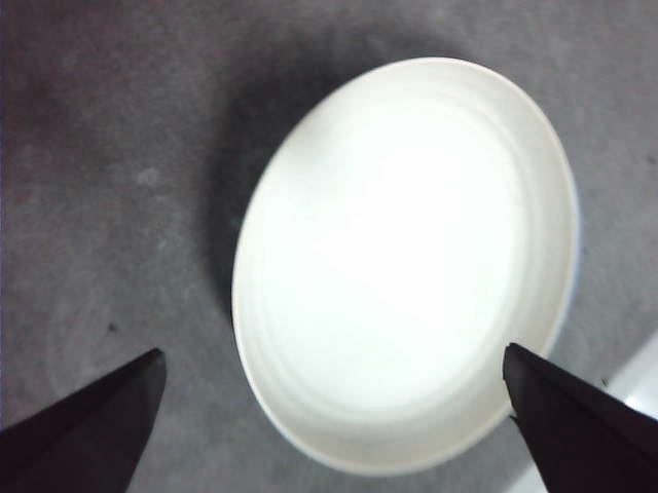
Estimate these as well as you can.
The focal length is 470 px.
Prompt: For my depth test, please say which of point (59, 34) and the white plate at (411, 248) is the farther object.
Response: My answer is the white plate at (411, 248).

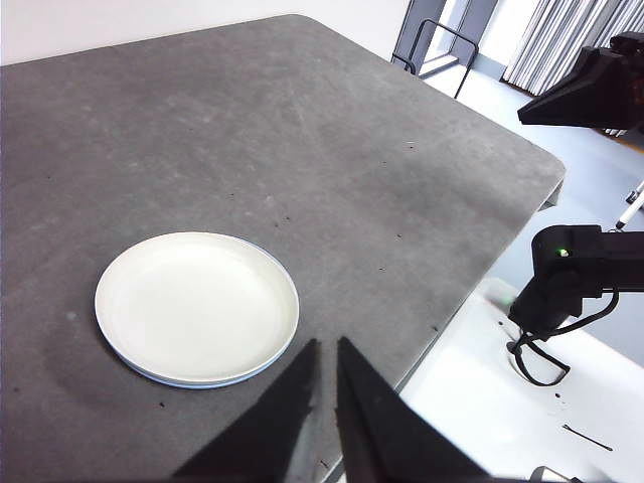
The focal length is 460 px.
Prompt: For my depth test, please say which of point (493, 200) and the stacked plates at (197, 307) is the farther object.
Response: My answer is point (493, 200).

